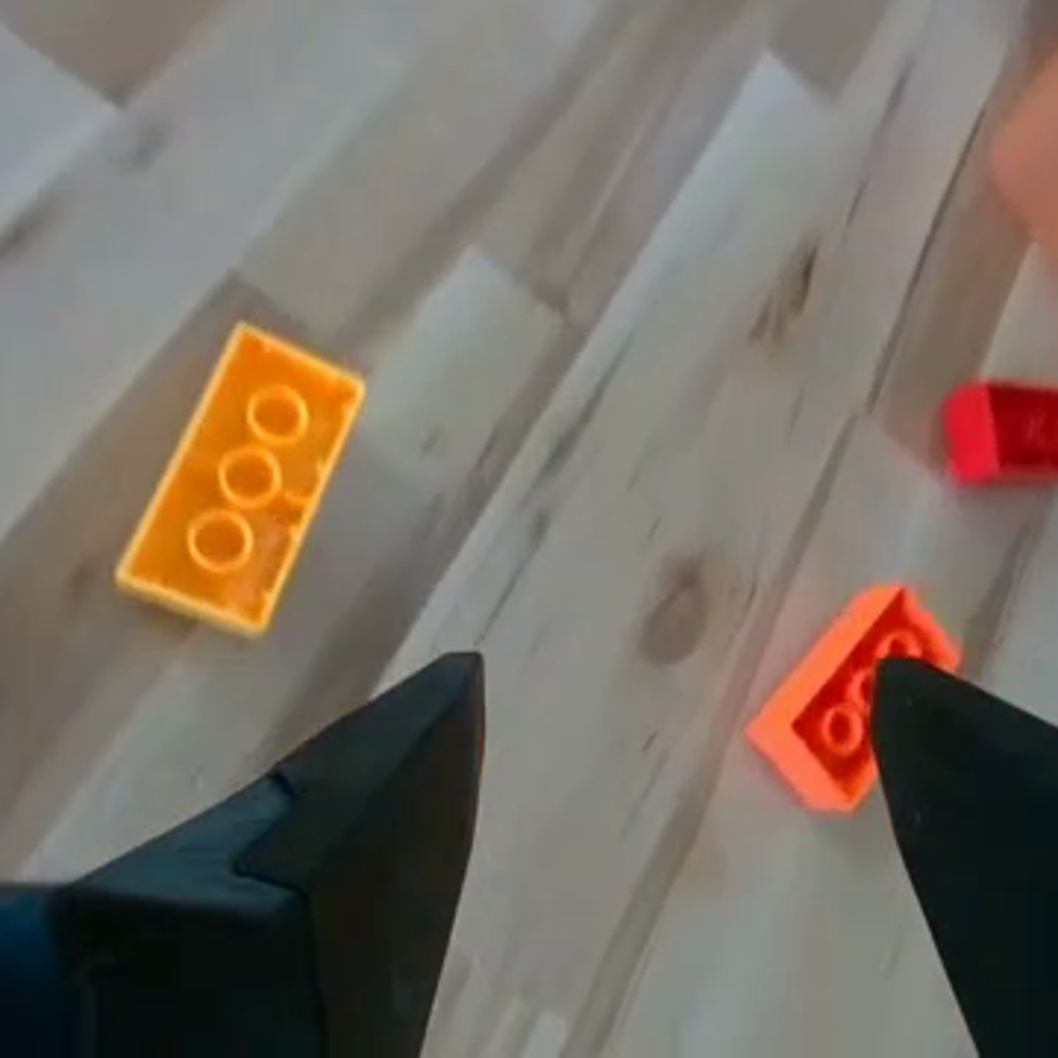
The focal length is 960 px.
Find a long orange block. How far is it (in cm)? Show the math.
Location: (809, 730)
Endpoints: (788, 780), (930, 615)
Size in pixels = sqrt((930 - 788)^2 + (780 - 615)^2) = 218 px
True size ≈ 6.7 cm
Distance = focal length * true size / size in pixels = 960 * 6.7 / 218 = 29.5 cm
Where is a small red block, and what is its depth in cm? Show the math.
Location: (1030, 430)
Endpoints: (1031, 386), (1031, 483)
Size in pixels = 483 - 386 = 97 px
True size ≈ 3.4 cm
Distance = focal length * true size / size in pixels = 960 * 3.4 / 97 = 33.6 cm
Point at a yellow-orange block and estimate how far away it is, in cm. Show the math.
Location: (227, 518)
Endpoints: (184, 613), (305, 352)
Size in pixels = sqrt((305 - 184)^2 + (613 - 352)^2) = 288 px
True size ≈ 6.5 cm
Distance = focal length * true size / size in pixels = 960 * 6.5 / 288 = 21.7 cm
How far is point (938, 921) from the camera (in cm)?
9.2
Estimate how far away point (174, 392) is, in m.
0.231
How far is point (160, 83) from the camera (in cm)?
24.4
